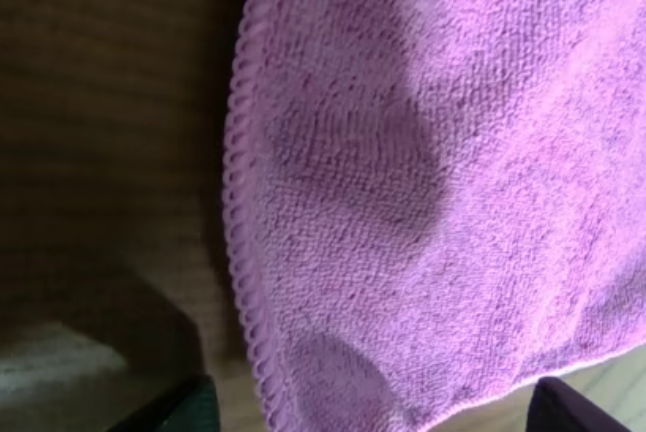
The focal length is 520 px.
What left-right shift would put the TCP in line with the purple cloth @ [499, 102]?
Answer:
Right: 3 centimeters
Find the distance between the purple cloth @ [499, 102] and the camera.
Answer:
13 centimeters
